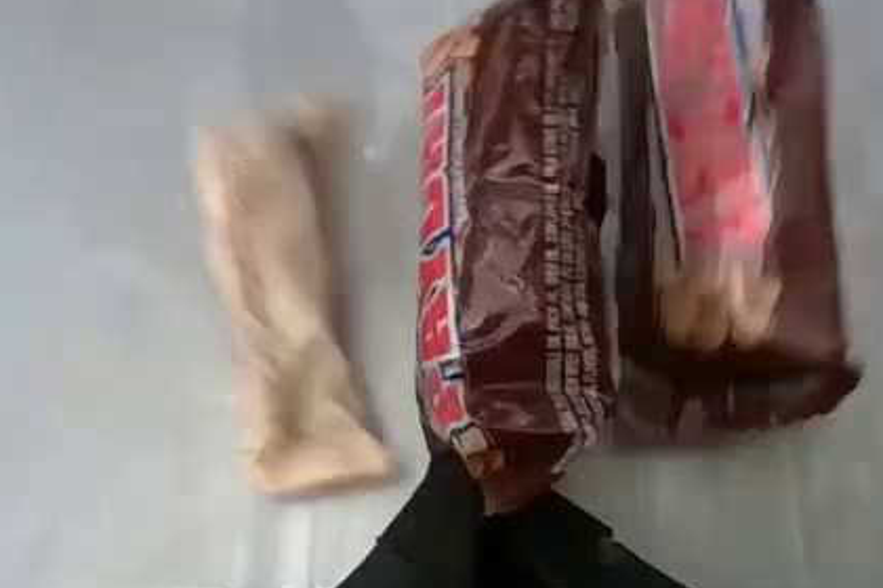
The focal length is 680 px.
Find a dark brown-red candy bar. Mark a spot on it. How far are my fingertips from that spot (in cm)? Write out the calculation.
Where the fingertips would meet: at (468, 495), depth ≈ 11.0 cm
Dark brown-red candy bar: at (514, 360), depth ≈ 9.0 cm
Forward = object depth - fingertip depth = 9.0 - 11.0 = -2.0 cm
Right of the fingertips ≈ 0.4 cm
Down from the fingertips ≈ -2.1 cm
Total distance = sqrt(forward^2 + right^2 + down^2) = sqrt((-2.0)^2 + 0.4^2 + (-2.1)^2) = 2.9 cm
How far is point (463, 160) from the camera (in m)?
0.10
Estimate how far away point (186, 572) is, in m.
0.15
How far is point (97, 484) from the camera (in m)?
0.16
